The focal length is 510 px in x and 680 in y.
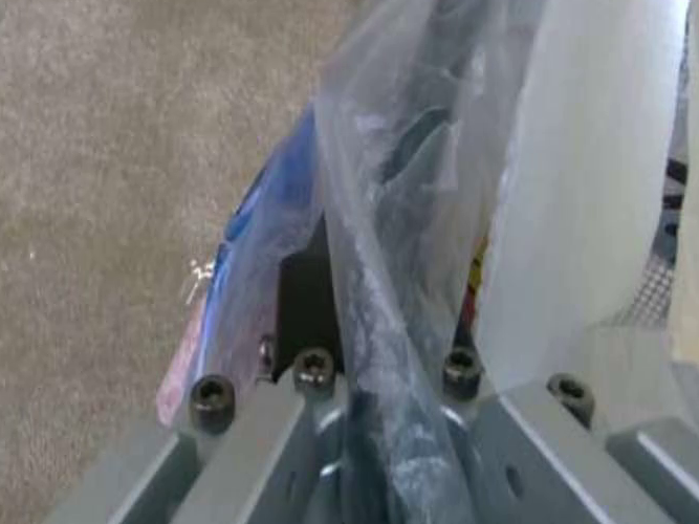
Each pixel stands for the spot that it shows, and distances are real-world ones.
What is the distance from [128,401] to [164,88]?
26.9 centimetres

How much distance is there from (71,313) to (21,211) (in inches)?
3.58

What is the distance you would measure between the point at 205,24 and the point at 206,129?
0.122m

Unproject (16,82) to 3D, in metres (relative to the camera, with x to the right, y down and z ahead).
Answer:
(-0.339, -0.137, 0.487)

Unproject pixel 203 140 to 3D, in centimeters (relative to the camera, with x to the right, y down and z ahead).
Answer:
(-16.1, -10.0, 55.0)

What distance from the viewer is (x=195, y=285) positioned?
0.486m

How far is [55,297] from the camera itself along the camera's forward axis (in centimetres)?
43.3

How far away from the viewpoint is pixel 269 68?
2.048 feet

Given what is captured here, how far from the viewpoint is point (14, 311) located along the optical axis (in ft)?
1.363

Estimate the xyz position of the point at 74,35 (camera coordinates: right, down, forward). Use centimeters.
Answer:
(-30.2, -18.8, 53.3)

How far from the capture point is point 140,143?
0.519 meters

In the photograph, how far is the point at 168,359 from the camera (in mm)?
455

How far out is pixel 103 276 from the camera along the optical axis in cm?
45.7

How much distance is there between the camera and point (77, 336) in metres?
0.430

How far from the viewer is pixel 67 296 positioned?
438 millimetres

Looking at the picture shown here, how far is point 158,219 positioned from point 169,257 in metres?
0.033

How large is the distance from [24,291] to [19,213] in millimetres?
61

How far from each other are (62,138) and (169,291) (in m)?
0.162
